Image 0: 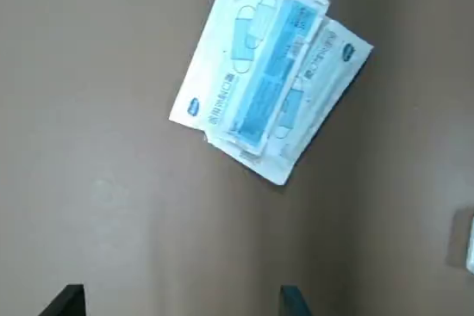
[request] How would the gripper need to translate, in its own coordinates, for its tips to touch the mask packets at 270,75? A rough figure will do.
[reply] Move the gripper 10 cm to the right, 16 cm up and 34 cm forward.
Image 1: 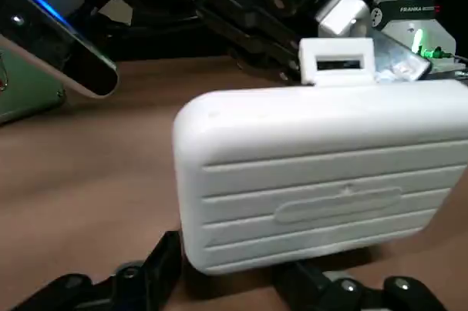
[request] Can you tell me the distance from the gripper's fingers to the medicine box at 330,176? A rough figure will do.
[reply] 8 cm.
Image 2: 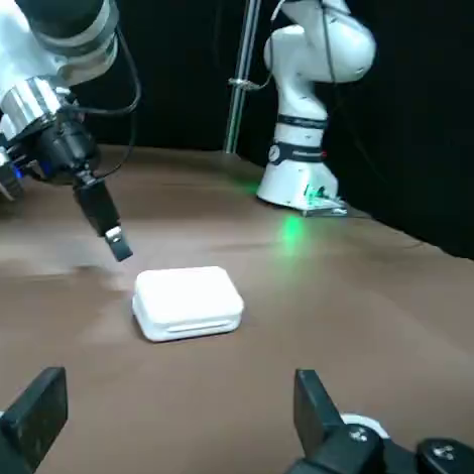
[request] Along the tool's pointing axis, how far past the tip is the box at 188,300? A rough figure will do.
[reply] 25 cm from the fingertips.
